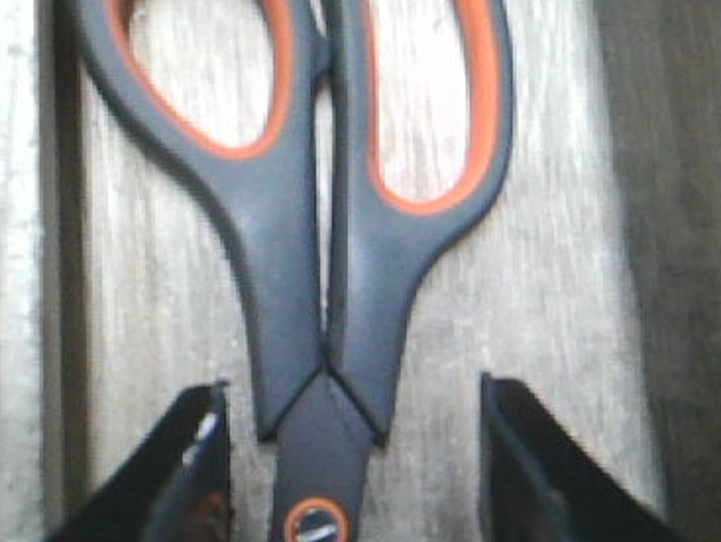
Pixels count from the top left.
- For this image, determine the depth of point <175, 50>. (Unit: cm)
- Its depth is about 17.1 centimeters.
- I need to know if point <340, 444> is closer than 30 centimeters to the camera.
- yes
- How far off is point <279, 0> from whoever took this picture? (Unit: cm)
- It's 17.0 centimeters away.
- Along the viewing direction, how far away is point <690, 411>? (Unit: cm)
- It's about 19.2 centimeters away.
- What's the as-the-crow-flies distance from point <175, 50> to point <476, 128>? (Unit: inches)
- roughly 2.2 inches
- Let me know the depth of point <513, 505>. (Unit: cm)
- I'd estimate 10.5 centimeters.
